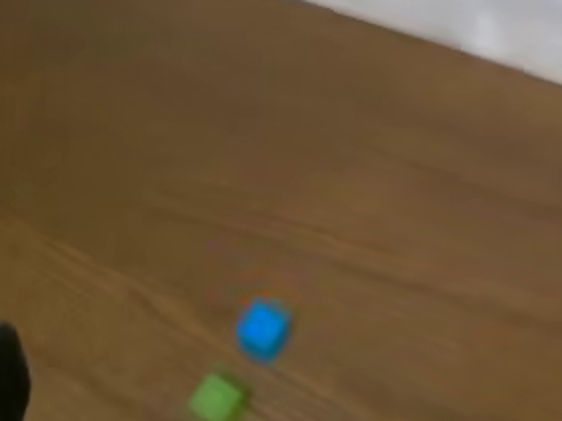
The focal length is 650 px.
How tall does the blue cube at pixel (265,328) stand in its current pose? 1.9 cm.
